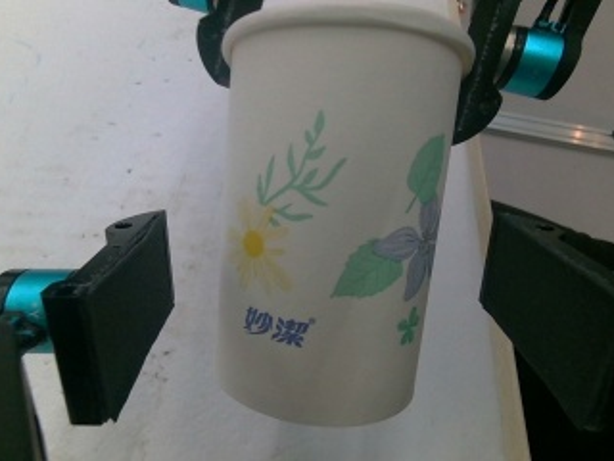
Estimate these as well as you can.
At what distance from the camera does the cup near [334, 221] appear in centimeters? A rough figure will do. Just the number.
9
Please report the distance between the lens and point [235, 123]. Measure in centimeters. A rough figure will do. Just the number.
10
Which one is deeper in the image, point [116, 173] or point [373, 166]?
point [116, 173]
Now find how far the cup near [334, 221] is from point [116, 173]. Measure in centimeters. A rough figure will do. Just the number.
19
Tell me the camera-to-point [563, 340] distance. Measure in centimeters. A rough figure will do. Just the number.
8
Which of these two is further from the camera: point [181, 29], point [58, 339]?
point [181, 29]
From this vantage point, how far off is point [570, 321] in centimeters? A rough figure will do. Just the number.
8
